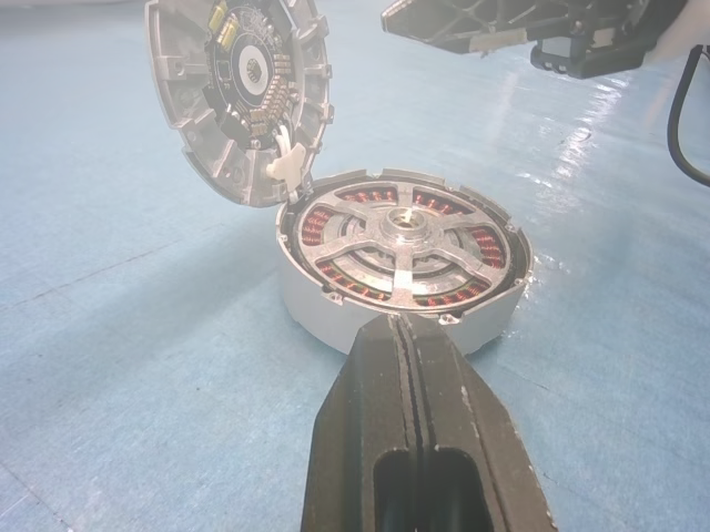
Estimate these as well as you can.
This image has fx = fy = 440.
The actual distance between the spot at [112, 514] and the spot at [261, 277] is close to 96mm.
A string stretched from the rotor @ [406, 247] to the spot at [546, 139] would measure 243mm.
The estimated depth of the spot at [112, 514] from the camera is 109mm.
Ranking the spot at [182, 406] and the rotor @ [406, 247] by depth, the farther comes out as the rotor @ [406, 247].
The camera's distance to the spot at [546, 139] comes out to 342mm.
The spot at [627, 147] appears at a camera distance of 347mm.
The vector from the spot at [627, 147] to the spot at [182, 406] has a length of 371mm.
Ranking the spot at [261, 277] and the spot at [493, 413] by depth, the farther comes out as the spot at [261, 277].
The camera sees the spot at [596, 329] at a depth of 184mm.
